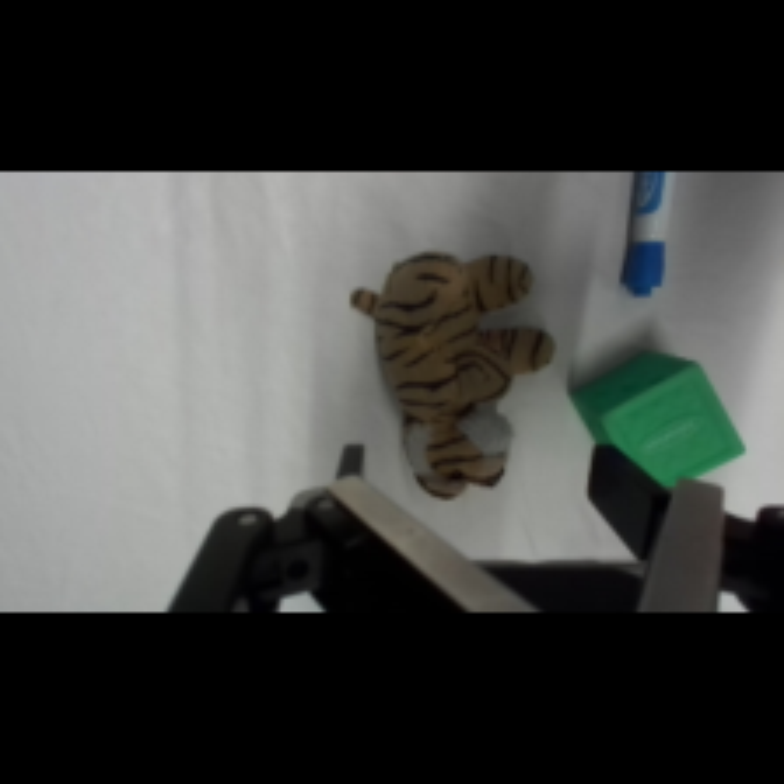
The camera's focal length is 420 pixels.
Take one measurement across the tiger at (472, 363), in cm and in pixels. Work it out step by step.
Physical size ≈ 9.1 cm
Edges: (396, 392), (547, 336)
Size in pixels = √((547 − 396)² + (392 − 336)²) = 161 px
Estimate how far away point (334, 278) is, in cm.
26.1
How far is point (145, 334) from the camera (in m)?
0.278
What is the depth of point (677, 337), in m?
0.253
